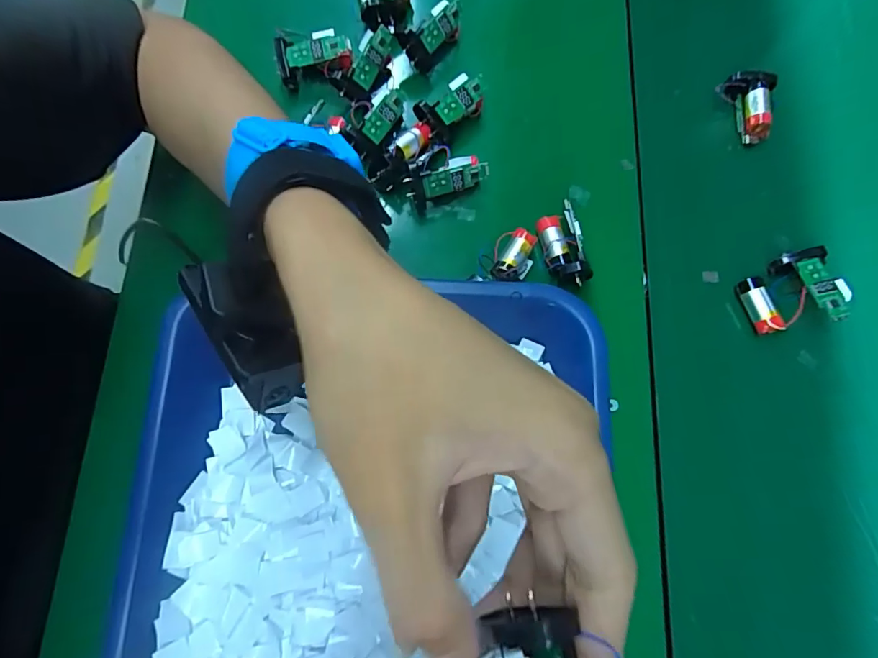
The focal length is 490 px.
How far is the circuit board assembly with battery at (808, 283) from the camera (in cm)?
31.7
